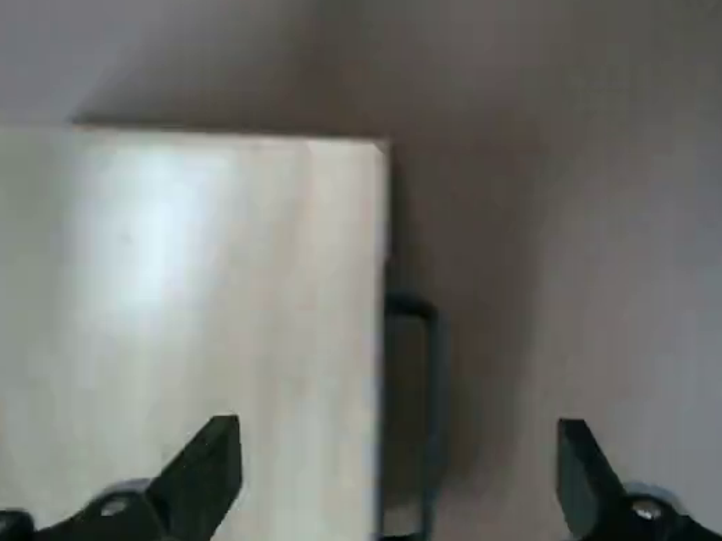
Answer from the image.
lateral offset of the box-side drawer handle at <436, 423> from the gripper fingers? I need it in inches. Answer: 0.3 inches to the right
